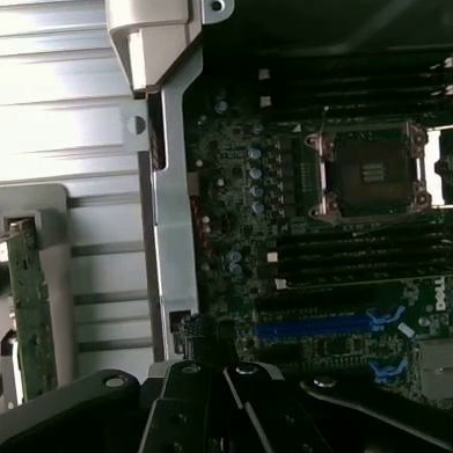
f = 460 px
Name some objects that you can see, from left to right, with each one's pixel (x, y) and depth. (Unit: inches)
- blue plastic part: [330, 326]; 14.0 in
- blue plastic part: [382, 374]; 13.7 in

